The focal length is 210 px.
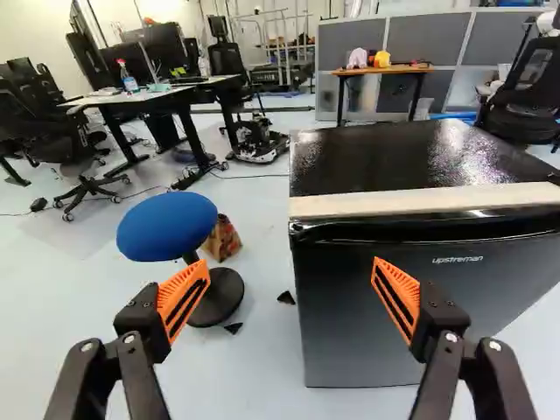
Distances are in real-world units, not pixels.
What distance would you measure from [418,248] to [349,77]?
2.944 meters

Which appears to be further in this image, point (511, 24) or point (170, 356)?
point (511, 24)

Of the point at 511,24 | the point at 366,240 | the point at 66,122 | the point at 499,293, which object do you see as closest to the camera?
the point at 366,240

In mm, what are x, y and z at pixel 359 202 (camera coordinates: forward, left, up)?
(309, -104, 24)

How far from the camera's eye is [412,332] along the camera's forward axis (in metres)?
0.121

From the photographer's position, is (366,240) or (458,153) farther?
(458,153)

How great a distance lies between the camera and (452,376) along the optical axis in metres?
0.087

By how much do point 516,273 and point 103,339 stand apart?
58.68 inches

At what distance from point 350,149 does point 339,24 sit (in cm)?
277.1

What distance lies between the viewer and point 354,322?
0.423m

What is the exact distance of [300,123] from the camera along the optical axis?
3.221 m

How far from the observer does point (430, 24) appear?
6.997ft

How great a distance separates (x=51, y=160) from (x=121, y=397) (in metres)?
1.799

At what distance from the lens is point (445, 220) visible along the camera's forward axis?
273 mm

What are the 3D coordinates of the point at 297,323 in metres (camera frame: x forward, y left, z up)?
(0.972, -0.037, -0.487)

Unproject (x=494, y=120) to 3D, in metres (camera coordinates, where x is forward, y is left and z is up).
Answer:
(1.507, -1.524, 0.732)

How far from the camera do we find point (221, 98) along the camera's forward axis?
2003 millimetres

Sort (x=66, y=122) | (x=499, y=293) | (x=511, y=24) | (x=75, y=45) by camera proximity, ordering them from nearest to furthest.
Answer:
(x=499, y=293)
(x=66, y=122)
(x=511, y=24)
(x=75, y=45)

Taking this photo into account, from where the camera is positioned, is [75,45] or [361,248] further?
[75,45]

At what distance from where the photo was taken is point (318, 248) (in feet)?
0.929

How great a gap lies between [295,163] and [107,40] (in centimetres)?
668.6

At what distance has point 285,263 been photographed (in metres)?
1.239

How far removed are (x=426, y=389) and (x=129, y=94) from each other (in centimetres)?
223.5
